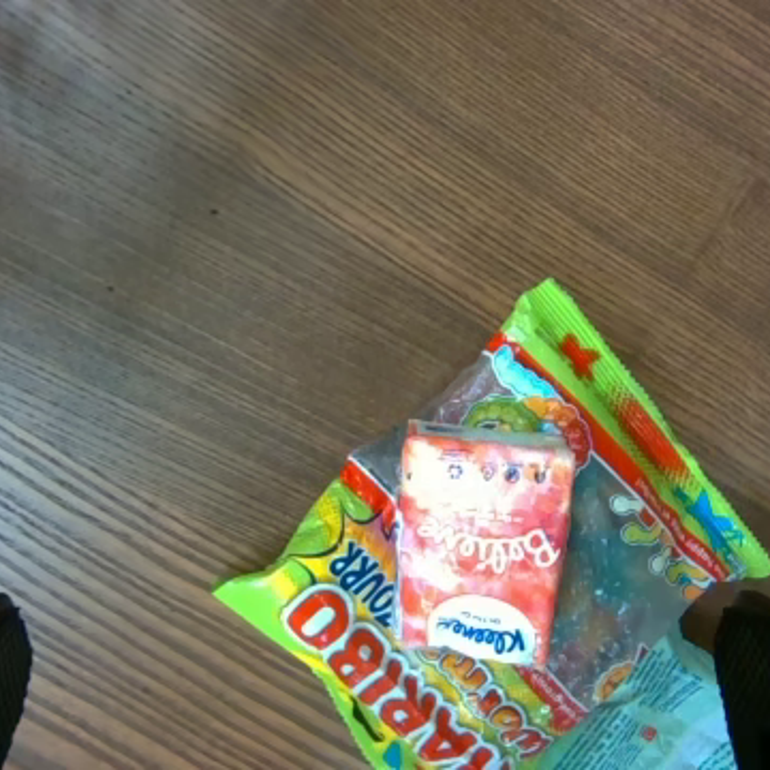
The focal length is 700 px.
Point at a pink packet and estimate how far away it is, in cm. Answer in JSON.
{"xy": [482, 533], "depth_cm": 21.0}
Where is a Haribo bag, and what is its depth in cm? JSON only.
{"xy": [330, 629], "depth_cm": 24.2}
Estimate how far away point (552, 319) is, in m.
0.232
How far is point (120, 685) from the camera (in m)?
0.269
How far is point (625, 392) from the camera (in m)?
0.238
